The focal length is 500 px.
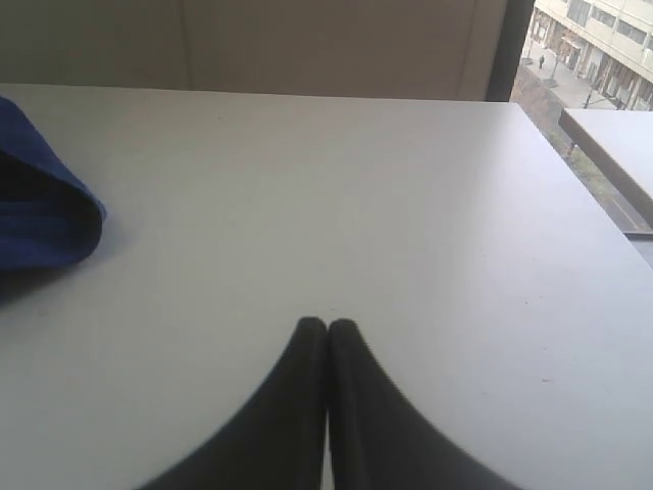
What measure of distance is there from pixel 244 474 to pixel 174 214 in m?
0.42

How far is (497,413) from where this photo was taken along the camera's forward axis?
0.968ft

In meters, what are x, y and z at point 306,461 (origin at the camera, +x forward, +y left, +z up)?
(0.065, 0.002, -0.030)

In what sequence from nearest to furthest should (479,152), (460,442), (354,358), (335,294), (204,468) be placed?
(204,468) → (354,358) → (460,442) → (335,294) → (479,152)

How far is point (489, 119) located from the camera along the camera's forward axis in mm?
654

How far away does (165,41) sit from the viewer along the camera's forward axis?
887 mm

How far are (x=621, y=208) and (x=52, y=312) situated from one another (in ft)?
2.05

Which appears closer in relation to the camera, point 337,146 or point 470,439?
point 470,439

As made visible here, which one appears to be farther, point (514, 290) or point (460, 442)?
point (514, 290)

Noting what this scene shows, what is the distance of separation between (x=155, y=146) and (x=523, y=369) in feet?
1.44

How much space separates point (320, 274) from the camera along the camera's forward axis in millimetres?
393

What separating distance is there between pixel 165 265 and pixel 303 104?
35.9cm

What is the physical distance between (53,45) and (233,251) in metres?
0.68

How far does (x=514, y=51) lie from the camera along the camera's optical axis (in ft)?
3.19

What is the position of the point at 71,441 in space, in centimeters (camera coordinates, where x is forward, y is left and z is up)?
(27.5, 13.7, -11.7)

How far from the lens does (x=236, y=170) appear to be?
0.53 metres

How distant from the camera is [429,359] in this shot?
327 mm

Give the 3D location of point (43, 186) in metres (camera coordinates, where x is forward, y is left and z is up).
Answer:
(0.420, 0.233, 0.032)

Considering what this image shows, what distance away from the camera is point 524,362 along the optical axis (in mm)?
327

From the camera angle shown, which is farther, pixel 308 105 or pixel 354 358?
pixel 308 105

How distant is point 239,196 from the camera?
48.5cm

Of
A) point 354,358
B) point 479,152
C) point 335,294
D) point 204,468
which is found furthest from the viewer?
point 479,152

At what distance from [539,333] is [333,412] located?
0.963 feet
